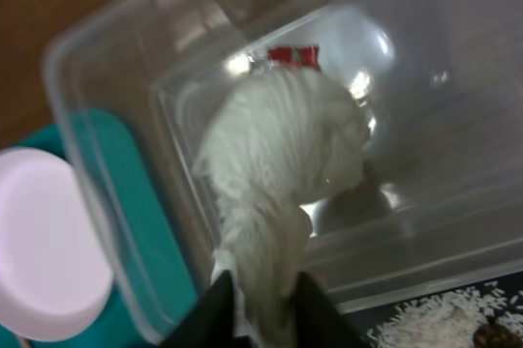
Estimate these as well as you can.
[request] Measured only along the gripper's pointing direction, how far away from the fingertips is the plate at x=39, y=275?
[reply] 17cm
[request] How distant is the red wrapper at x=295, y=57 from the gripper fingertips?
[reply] 19cm
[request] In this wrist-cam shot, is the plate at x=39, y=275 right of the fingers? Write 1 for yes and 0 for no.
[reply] 0
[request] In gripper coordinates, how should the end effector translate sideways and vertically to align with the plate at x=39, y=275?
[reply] left: 23cm, then down: 16cm
